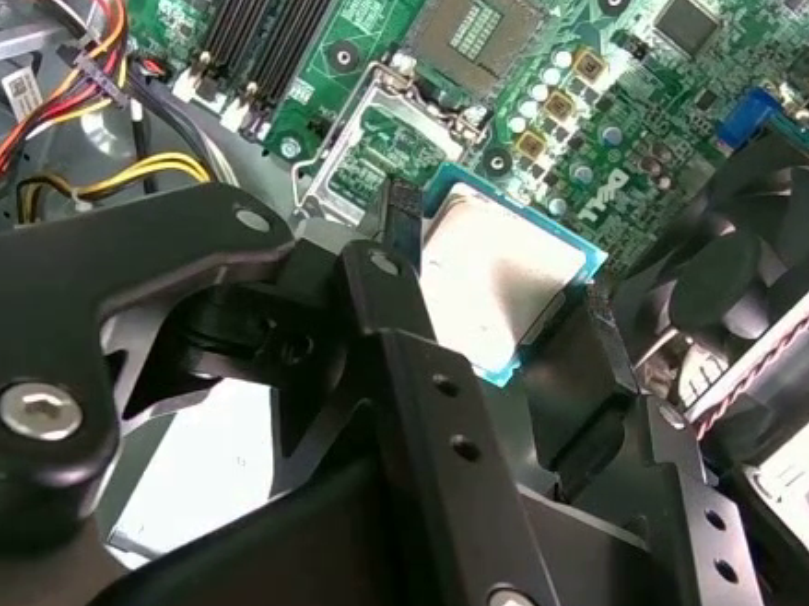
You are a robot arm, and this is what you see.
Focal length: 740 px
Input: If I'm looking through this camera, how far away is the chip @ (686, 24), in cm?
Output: approx. 27.6 cm
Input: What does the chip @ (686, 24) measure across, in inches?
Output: approx. 0.8 in
